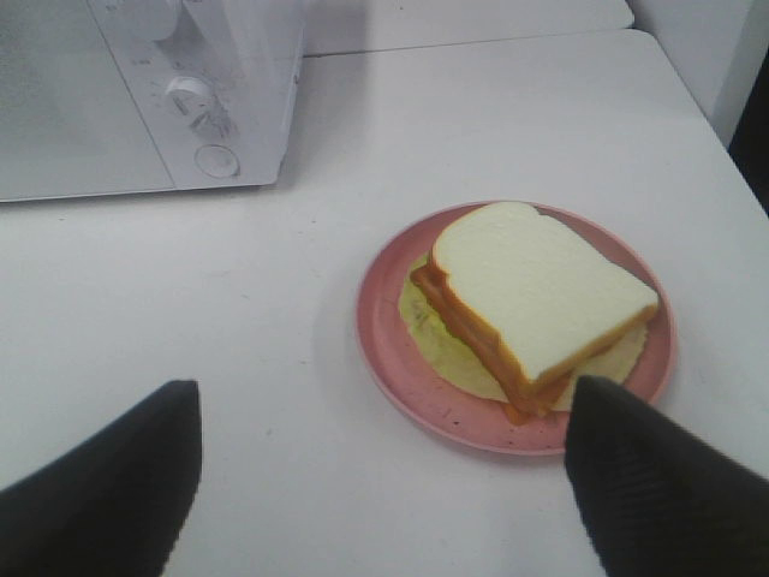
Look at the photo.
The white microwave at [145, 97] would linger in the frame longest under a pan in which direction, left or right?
left
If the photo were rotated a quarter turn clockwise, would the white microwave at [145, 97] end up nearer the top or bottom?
top
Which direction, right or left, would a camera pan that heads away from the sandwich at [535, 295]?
left
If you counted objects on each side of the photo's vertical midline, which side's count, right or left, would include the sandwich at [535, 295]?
right
